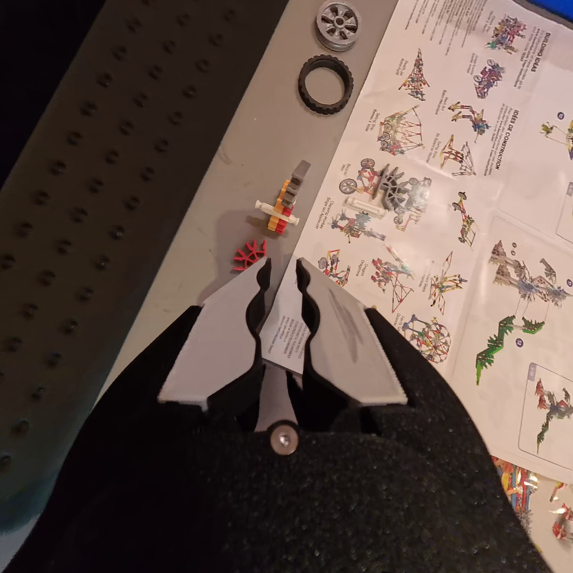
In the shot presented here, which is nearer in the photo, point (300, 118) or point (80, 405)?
point (80, 405)

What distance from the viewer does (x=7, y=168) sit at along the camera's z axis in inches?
6.32

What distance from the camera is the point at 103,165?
0.155 meters

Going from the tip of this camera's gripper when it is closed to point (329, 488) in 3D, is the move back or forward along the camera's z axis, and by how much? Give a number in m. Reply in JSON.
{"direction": "back", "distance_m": 0.108}

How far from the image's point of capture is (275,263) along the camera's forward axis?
7.36 inches

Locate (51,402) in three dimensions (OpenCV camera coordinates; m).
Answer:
(-0.144, 0.071, 0.147)

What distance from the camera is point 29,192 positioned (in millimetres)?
148

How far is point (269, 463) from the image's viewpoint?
0.157 feet

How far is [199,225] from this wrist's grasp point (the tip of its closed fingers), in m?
0.079

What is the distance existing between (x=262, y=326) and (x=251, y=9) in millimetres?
233

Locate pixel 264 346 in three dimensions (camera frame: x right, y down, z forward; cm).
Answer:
(-1.7, 4.5, 18.2)

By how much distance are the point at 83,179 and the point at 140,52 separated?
0.093 m

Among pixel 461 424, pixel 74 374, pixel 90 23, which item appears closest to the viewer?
pixel 461 424

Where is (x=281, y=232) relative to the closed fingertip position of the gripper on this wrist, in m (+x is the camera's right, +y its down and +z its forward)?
(-0.004, -0.027, 0.032)

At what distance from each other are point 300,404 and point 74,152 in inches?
9.02

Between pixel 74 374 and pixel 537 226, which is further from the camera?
pixel 537 226

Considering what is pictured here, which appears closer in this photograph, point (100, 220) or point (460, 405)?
point (460, 405)

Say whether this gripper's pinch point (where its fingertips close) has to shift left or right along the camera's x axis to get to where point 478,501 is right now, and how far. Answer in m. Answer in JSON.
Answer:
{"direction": "right", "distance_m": 0.036}

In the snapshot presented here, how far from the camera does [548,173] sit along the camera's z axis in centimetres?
21.6

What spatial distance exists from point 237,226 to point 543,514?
33.8 centimetres

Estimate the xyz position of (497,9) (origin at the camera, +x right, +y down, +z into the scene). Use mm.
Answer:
(191, -252, 218)

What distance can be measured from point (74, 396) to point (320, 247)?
0.194 metres

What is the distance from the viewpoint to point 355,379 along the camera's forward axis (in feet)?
0.225

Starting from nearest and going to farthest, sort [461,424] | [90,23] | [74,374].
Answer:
[461,424]
[74,374]
[90,23]

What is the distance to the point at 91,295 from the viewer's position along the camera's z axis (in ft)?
0.498

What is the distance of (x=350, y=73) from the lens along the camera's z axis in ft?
0.637

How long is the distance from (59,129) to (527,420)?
1.247 ft
